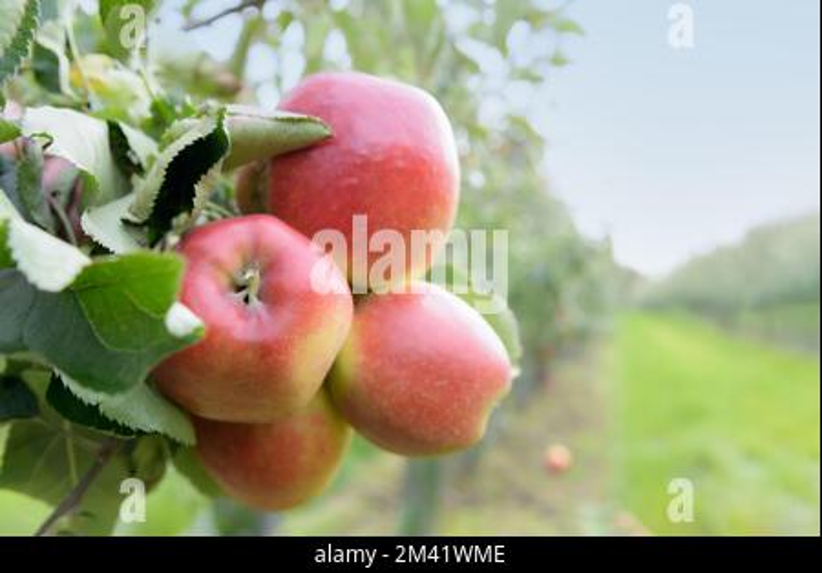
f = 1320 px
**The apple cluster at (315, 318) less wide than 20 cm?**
yes

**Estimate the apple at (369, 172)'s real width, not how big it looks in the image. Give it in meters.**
0.075 m

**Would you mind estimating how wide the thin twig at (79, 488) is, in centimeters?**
0.4 cm

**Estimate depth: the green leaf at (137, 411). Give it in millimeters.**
449 mm

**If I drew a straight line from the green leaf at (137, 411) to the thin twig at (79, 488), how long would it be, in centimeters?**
10.0 cm

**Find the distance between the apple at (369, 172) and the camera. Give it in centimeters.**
49.8 cm

